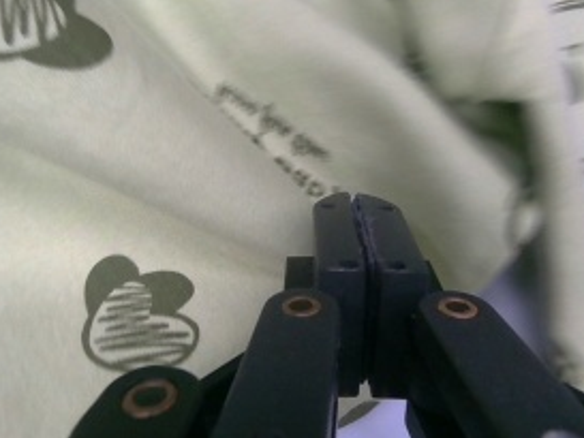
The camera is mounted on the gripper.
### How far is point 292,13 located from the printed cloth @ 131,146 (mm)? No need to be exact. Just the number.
52

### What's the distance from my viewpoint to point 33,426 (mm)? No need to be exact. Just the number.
101

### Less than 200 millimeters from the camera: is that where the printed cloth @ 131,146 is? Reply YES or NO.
YES.

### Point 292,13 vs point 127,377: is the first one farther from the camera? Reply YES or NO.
YES.

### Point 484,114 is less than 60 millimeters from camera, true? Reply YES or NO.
NO.

